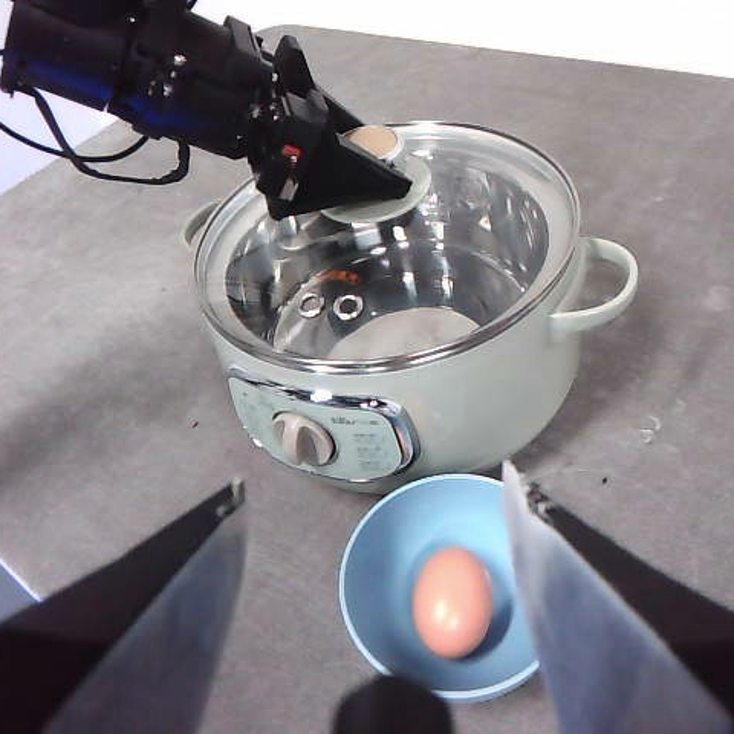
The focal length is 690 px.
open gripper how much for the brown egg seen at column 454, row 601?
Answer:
Roughly 4.4 cm
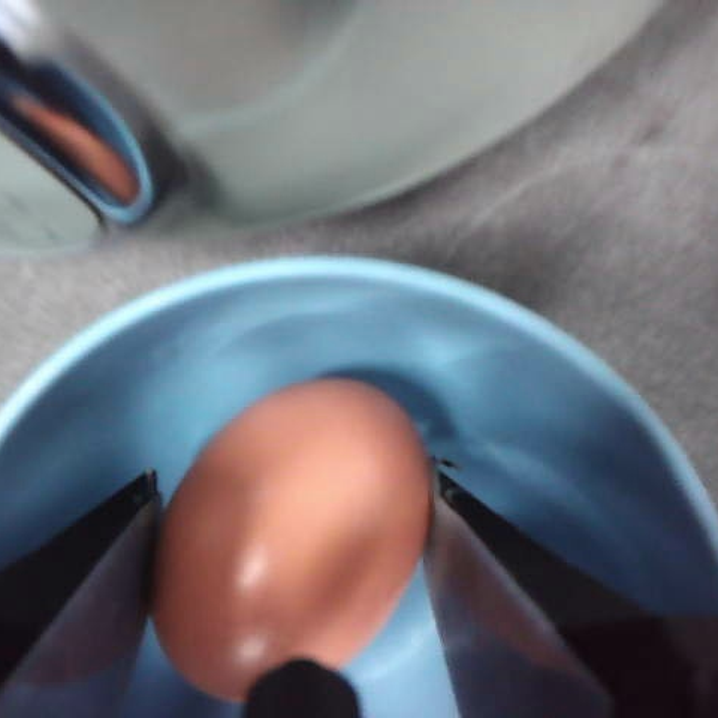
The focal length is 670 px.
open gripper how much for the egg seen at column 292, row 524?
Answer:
Roughly 4.0 cm
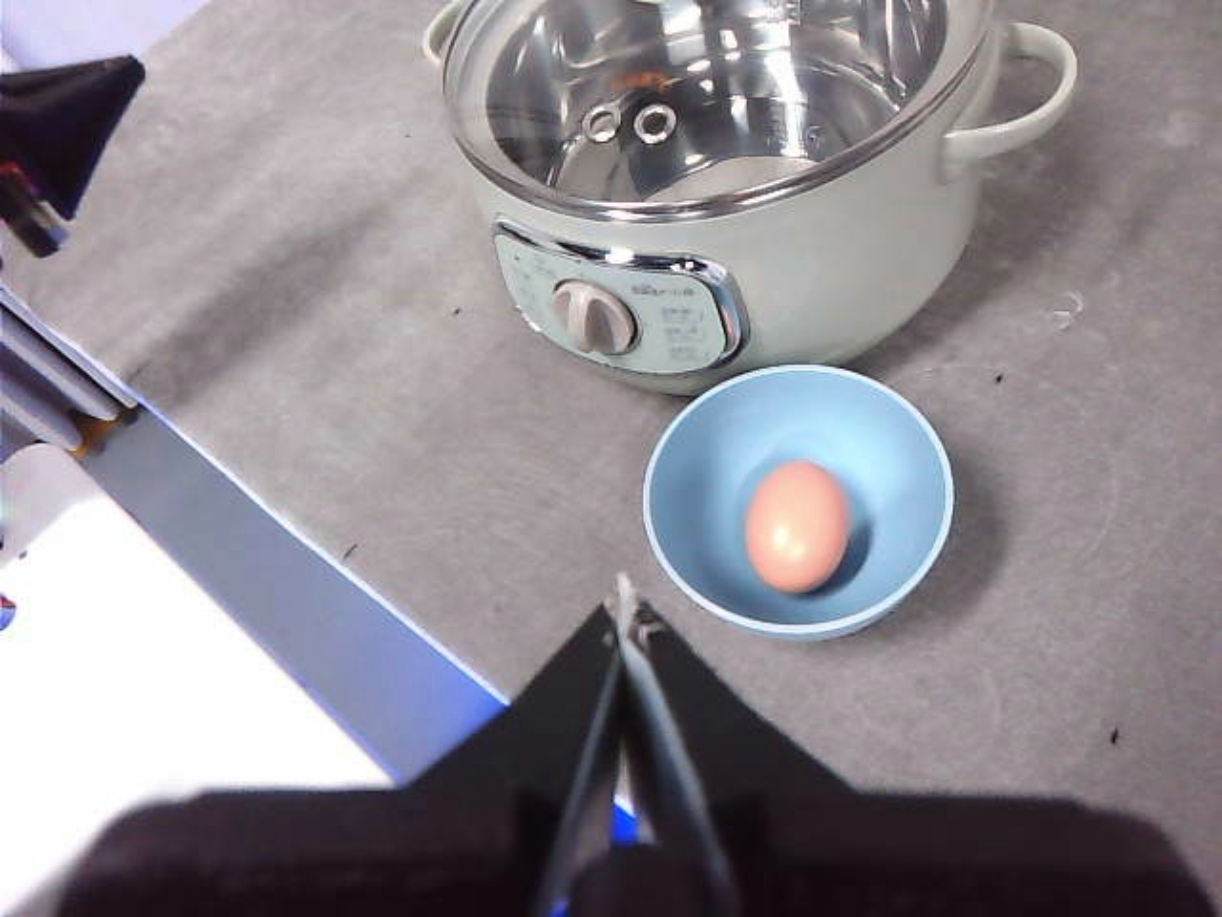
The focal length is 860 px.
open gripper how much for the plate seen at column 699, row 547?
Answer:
Roughly 12.0 cm
